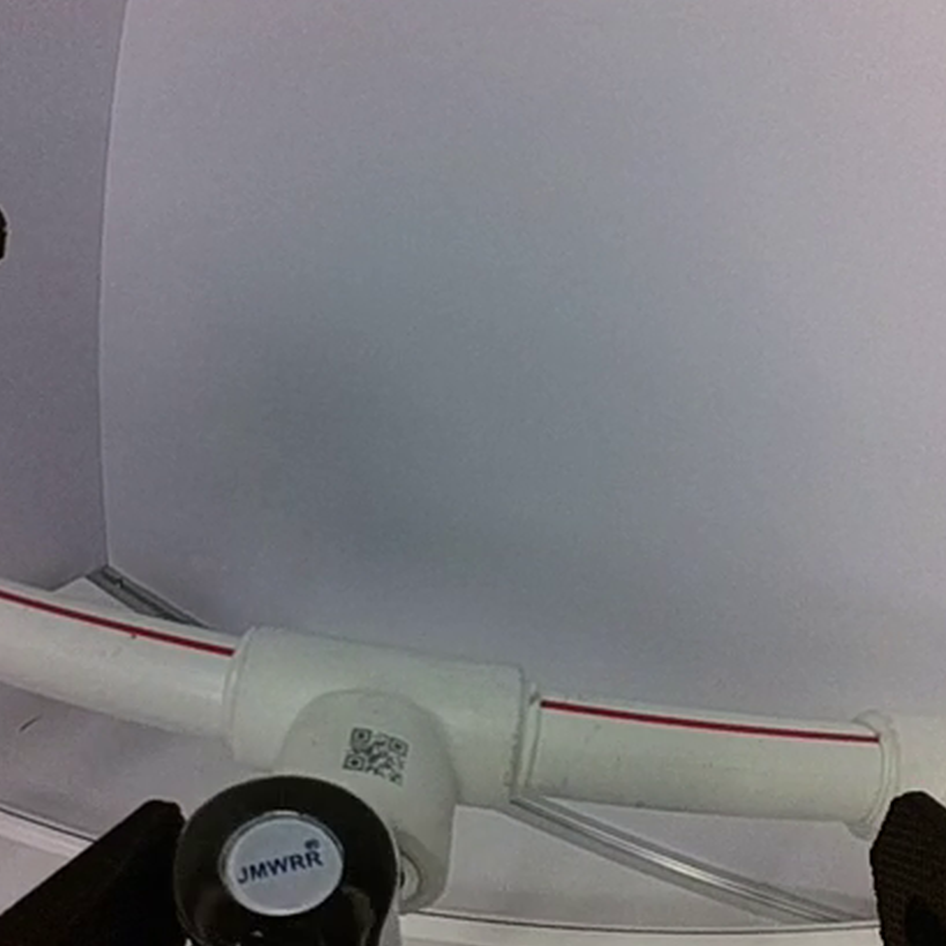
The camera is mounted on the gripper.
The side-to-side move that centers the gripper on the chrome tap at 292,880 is 0.032 metres left.
